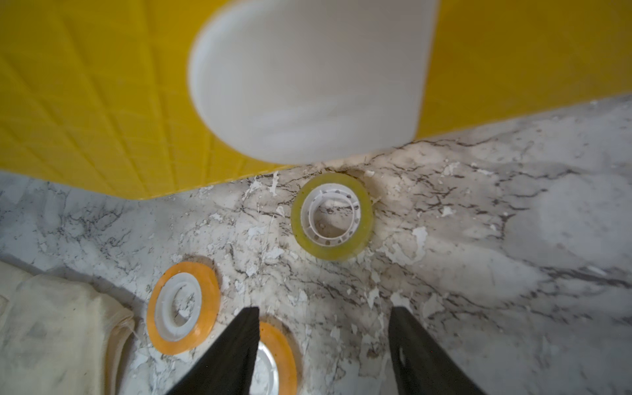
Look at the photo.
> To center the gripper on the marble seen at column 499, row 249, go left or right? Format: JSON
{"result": "right"}
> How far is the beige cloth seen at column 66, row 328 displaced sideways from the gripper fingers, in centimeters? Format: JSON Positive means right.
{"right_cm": -19.3}
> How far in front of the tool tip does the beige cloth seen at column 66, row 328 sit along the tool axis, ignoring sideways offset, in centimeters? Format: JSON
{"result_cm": 4.5}
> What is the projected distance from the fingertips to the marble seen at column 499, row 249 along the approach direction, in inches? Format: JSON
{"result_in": 1.1}
